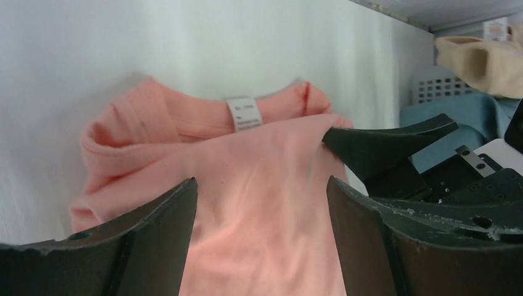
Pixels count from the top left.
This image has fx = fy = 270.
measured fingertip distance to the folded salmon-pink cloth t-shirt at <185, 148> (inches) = 1.9
